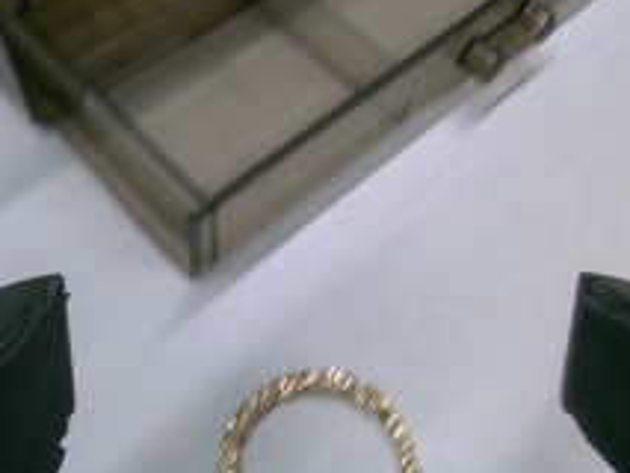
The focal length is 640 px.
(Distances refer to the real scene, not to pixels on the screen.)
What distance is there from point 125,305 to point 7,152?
62mm

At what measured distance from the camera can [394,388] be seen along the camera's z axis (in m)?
0.154

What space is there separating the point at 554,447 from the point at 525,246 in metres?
0.054

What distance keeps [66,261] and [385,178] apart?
0.091 m

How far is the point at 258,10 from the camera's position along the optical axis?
8.47 inches

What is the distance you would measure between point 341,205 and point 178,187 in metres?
0.052

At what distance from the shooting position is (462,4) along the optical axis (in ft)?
0.743

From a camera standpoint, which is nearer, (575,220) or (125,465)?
(125,465)

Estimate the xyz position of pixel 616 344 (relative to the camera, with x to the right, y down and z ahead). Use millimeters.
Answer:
(39, 14, 88)

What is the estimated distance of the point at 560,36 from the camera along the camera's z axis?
0.225 metres

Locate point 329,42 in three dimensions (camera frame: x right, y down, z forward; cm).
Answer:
(0.4, -6.2, 21.1)

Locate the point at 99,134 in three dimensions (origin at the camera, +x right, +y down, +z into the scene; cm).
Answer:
(-5.8, -2.7, 16.7)

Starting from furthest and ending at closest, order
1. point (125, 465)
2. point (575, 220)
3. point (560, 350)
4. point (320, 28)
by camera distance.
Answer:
point (320, 28)
point (575, 220)
point (560, 350)
point (125, 465)

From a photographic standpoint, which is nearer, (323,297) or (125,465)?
(125,465)

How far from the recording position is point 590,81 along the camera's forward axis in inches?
8.47

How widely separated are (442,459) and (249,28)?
0.143 m

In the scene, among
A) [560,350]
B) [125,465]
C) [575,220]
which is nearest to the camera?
[125,465]

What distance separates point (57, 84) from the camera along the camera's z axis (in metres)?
0.166

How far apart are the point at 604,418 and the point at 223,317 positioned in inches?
3.64

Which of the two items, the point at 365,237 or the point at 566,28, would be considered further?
the point at 566,28

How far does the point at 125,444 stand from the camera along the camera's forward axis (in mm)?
140

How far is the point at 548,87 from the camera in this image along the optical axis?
0.212m

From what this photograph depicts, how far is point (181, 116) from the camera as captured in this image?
0.189 metres
